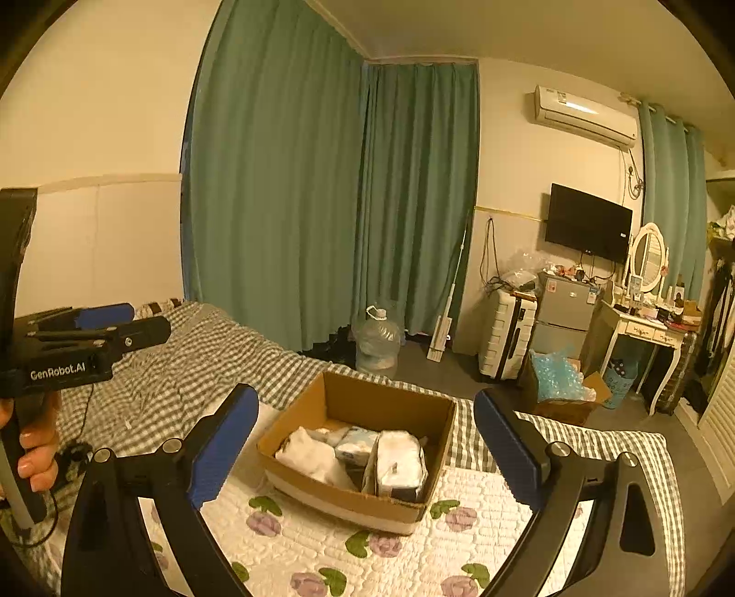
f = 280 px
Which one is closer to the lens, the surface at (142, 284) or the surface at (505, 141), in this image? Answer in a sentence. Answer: Checking the surface at (142, 284) against the surface at (505, 141), the one with less depth is the surface at (142, 284).
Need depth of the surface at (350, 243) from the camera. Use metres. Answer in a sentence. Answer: Relative to the camera, the surface at (350, 243) sits at a depth of 2.23 m.
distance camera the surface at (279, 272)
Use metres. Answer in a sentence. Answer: The distance between the lens and the surface at (279, 272) is 1.53 m.
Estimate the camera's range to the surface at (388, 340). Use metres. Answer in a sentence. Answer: In this image, the depth of the surface at (388, 340) is roughly 1.73 m.
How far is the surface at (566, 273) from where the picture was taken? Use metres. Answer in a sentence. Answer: Seen from the camera, the surface at (566, 273) lies at a depth of 1.54 m.
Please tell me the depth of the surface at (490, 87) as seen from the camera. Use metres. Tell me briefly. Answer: The camera depth at the surface at (490, 87) is 1.57 m.
